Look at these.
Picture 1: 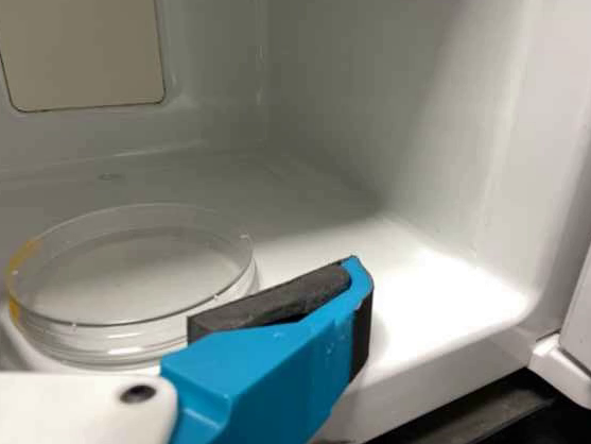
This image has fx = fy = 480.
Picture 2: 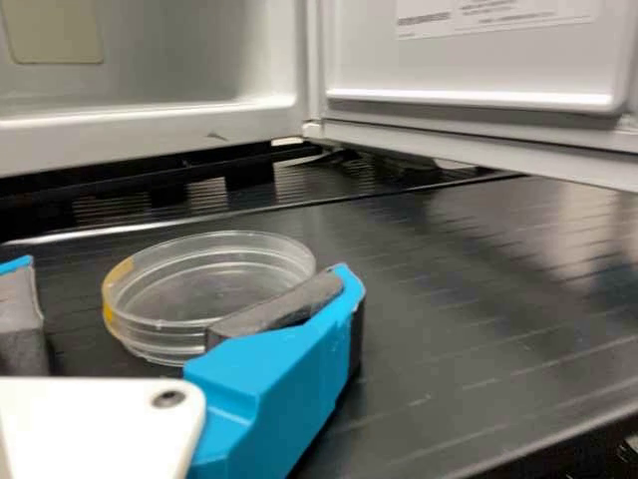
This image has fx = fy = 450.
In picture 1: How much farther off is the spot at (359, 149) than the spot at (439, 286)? I'd say 77 millimetres.
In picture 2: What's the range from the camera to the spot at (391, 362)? It's about 167 millimetres away.
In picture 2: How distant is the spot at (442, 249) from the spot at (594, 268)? Looks like 79 millimetres.
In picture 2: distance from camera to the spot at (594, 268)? Maybe 238 millimetres.
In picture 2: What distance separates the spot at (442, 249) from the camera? 270 millimetres, roughly.
